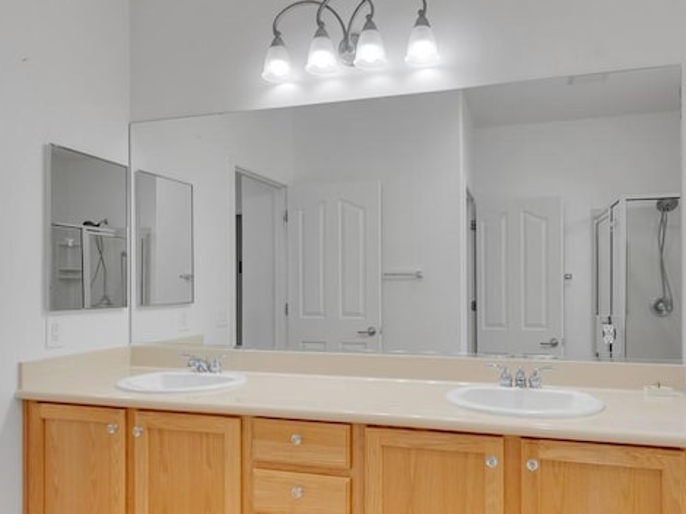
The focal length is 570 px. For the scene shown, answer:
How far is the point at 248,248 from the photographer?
2475mm

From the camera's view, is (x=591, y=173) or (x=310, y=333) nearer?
(x=591, y=173)

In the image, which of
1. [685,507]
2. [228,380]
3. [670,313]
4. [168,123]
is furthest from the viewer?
[168,123]

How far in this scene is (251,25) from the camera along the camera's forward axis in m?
2.49

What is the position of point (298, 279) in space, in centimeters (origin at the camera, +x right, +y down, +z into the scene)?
(-18, 10, 235)

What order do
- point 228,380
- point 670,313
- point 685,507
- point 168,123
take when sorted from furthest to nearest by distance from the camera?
point 168,123 → point 228,380 → point 670,313 → point 685,507

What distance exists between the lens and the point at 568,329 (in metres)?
1.95

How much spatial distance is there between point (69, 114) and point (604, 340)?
222cm

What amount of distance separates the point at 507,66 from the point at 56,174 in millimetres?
1753

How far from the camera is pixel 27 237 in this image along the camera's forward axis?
85.1 inches

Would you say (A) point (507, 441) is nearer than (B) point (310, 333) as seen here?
Yes

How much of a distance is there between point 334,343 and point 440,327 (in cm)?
44

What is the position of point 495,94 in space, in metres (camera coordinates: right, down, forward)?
(0.57, -0.60, 2.10)

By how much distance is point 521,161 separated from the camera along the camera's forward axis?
2044 millimetres

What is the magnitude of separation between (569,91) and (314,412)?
1421mm

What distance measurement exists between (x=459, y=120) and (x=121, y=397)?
155cm

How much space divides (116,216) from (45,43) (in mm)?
705

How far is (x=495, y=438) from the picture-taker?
4.92 ft

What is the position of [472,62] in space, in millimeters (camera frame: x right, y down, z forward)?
(491, -734, 2139)

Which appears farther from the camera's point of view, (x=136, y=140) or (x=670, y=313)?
(x=136, y=140)

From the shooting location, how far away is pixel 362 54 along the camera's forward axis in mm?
2190

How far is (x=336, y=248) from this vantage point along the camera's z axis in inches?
91.0

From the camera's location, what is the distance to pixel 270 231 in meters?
2.43
